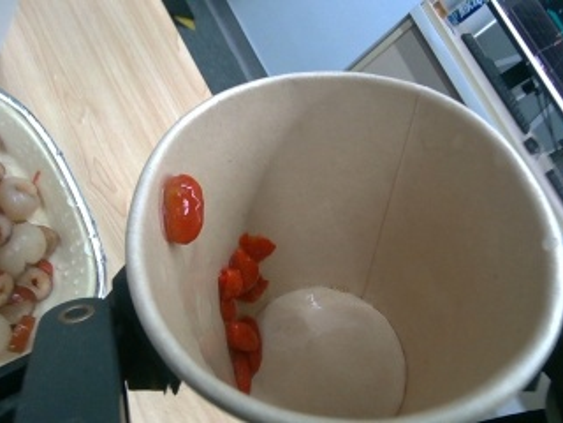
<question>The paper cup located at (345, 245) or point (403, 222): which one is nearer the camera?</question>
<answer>Point (403, 222).</answer>
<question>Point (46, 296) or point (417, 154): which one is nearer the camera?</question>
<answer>Point (417, 154).</answer>
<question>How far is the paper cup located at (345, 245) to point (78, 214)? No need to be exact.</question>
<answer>13 cm.</answer>
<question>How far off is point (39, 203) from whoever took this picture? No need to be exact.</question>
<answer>19 cm.</answer>
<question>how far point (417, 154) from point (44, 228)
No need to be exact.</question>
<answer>17 cm.</answer>
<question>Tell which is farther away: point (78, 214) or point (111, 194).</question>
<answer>Point (111, 194).</answer>
